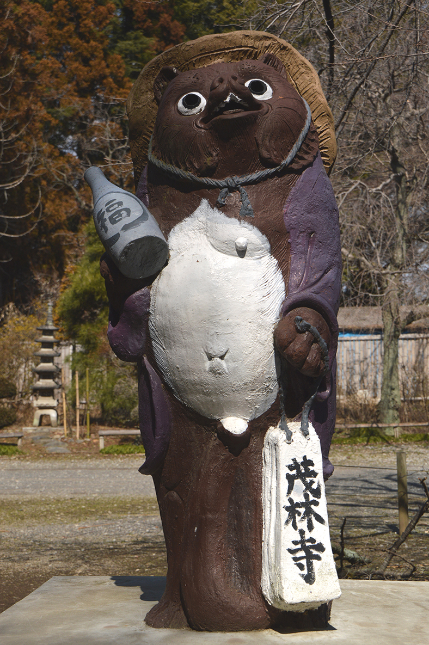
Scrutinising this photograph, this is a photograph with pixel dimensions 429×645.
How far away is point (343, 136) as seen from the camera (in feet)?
23.0

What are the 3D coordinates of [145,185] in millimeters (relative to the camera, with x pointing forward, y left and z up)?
(3238, 320, 631)

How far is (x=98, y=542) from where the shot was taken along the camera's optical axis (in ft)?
20.4

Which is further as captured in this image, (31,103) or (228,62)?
(31,103)

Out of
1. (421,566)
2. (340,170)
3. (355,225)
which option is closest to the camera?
(421,566)

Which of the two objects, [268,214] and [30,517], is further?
[30,517]

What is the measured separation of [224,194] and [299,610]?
1.71 meters

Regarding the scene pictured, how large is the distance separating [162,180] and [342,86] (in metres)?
2.57

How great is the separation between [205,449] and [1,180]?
15.1 metres

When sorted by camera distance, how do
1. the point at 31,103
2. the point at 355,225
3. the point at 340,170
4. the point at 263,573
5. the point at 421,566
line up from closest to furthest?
the point at 263,573
the point at 421,566
the point at 340,170
the point at 355,225
the point at 31,103

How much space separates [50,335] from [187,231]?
33.0 feet

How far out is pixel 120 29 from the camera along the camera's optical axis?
61.0 ft

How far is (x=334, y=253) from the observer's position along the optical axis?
3.06 metres

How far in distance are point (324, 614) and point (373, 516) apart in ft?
13.4

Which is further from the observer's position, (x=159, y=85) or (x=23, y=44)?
(x=23, y=44)

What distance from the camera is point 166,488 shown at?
10.1ft

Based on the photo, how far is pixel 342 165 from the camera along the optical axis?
6.57 metres

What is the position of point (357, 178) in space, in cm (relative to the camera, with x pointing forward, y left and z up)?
(1049, -215, 215)

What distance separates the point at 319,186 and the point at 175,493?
1480 millimetres

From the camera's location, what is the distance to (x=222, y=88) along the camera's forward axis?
9.52ft

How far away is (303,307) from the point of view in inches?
115

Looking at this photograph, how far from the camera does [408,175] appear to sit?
1055 centimetres

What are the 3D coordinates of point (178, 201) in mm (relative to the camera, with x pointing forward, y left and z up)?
(3081, 159, 533)
